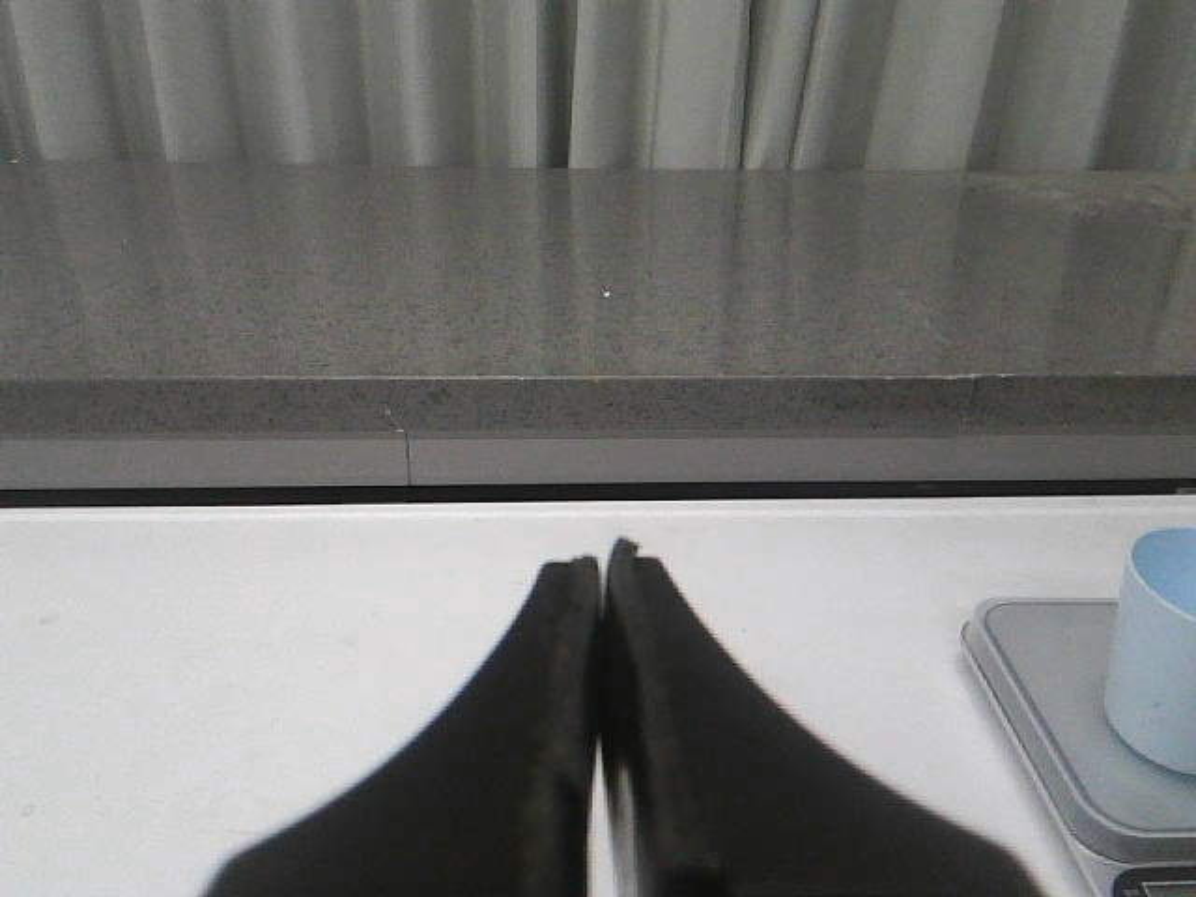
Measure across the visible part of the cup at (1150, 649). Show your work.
Actual size ≈ 9.4 cm
Edges: (1150, 533), (1150, 759)
Size in the image = 759 − 533 = 226 px
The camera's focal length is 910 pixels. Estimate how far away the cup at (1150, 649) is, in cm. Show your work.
Distance = focal length × actual size ÷ size in the image = 910 × 9.4 ÷ 226 = 37.8 cm
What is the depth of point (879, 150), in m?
1.21
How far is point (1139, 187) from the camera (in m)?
1.10
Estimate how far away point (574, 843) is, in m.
0.07
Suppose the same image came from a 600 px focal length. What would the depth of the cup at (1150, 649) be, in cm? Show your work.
Distance = focal length × actual size ÷ size in the image = 600 × 9.4 ÷ 226 = 25.0 cm
